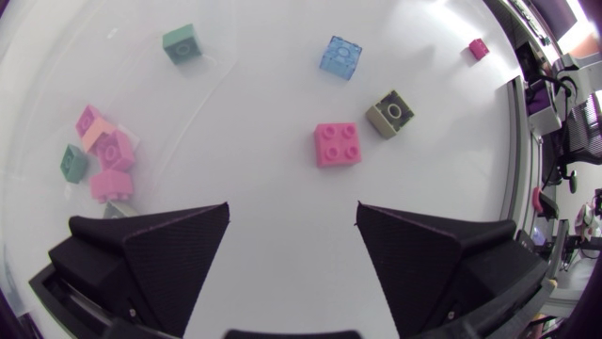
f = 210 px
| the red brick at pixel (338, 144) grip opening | 1.3 inches |
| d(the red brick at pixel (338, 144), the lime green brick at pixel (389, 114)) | 2.1 inches |
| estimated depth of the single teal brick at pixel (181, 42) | 6.5 inches |
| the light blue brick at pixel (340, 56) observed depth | 7.0 inches |
